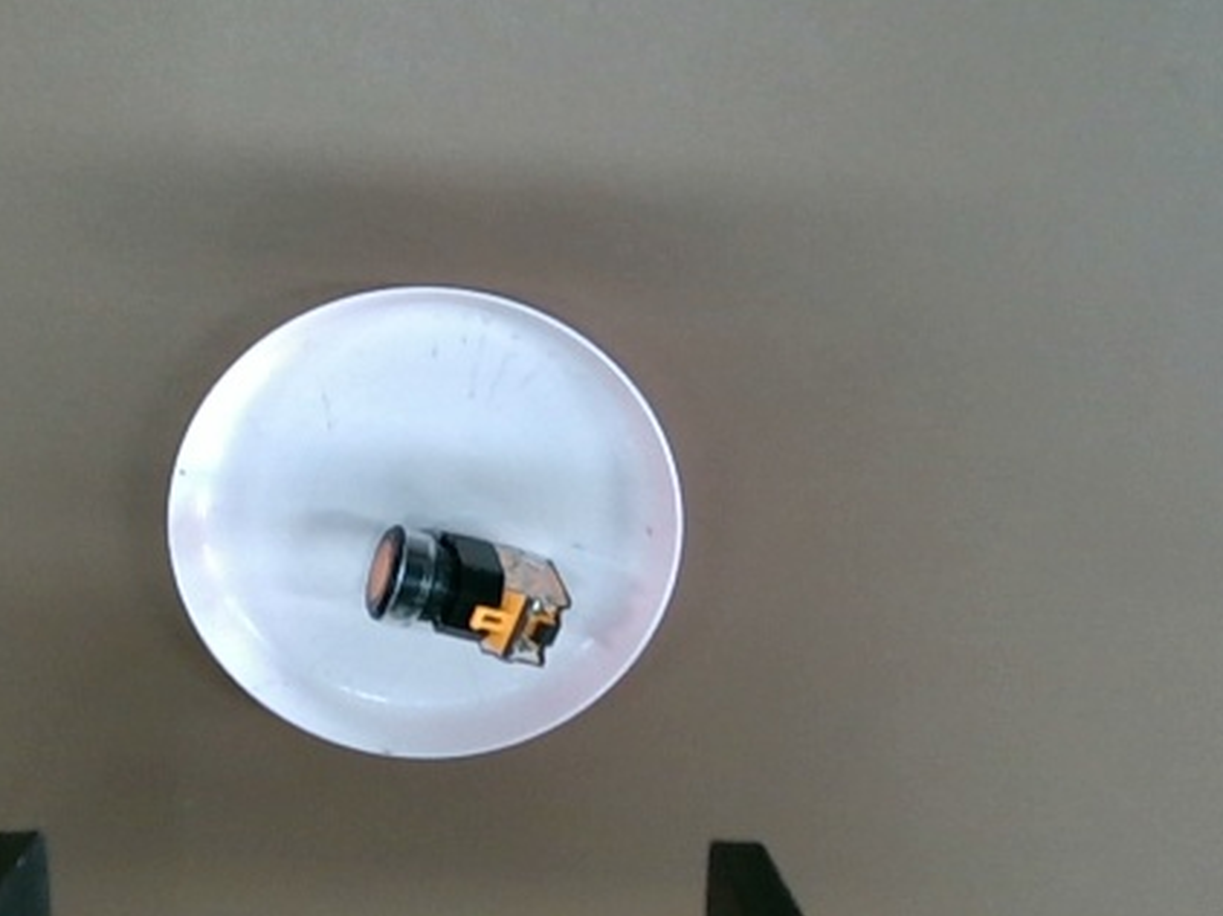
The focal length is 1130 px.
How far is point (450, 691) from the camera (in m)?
0.444
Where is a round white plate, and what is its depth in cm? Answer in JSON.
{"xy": [421, 520], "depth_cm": 42.2}
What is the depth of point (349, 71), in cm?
36.9
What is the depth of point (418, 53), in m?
0.367
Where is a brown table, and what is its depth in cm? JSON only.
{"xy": [1036, 108], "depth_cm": 37.6}
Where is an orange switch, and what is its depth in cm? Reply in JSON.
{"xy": [462, 586], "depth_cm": 39.2}
